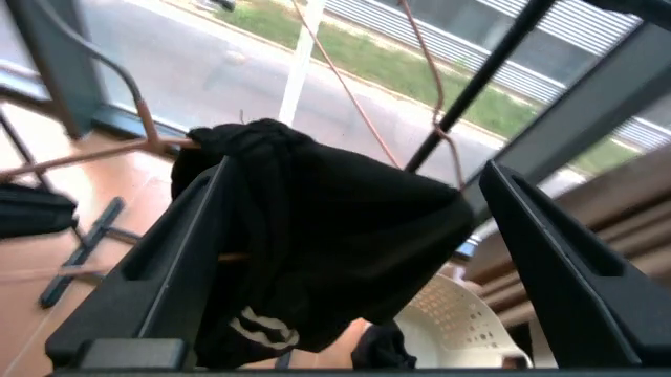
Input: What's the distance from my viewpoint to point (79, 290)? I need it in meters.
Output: The camera is 1.017 meters from point (79, 290).
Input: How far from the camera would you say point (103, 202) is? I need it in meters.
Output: 1.178 meters from the camera.
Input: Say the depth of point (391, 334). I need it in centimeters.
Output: Estimated at 93.4 centimeters.
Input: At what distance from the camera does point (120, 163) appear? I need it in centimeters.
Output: 127.8 centimeters, roughly.
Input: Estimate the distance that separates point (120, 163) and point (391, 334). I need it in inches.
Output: ~45.0 inches
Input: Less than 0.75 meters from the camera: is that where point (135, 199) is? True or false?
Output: False.
